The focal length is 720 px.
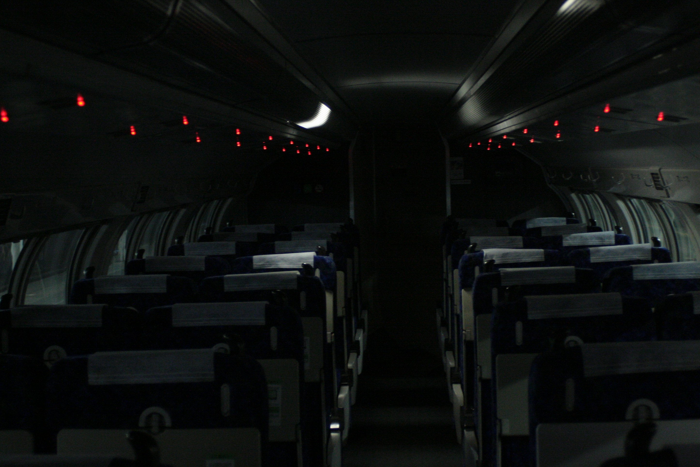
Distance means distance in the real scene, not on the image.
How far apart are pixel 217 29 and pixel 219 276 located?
1.95m

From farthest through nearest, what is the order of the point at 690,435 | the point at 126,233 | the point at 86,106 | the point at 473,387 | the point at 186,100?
1. the point at 126,233
2. the point at 473,387
3. the point at 186,100
4. the point at 86,106
5. the point at 690,435

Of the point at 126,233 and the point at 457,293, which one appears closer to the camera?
the point at 457,293

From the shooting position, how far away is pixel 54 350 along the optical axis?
3.84 m

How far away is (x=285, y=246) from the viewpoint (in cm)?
794

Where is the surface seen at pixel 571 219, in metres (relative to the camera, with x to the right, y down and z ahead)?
(3.73, -0.23, 11.99)

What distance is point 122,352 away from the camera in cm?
268

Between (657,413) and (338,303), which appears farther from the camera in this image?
(338,303)

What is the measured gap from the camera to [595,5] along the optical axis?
3068 millimetres

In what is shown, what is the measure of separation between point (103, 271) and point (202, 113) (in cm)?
433

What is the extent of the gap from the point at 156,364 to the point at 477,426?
2801mm

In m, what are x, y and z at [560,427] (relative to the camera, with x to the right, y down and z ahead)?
(0.77, 0.71, 2.59)

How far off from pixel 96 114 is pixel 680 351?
10.2ft

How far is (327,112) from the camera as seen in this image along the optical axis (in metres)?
8.95

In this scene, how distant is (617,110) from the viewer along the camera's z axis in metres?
4.54

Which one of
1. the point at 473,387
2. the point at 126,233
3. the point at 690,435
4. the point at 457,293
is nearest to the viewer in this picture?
the point at 690,435

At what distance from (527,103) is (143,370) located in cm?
440

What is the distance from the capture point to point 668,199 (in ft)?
24.0

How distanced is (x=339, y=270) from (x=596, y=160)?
12.0 ft

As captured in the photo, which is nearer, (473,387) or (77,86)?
(77,86)

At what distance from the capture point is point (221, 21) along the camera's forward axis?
3544 millimetres

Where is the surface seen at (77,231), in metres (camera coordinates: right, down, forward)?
(-3.13, -0.02, 8.29)

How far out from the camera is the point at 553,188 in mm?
14885
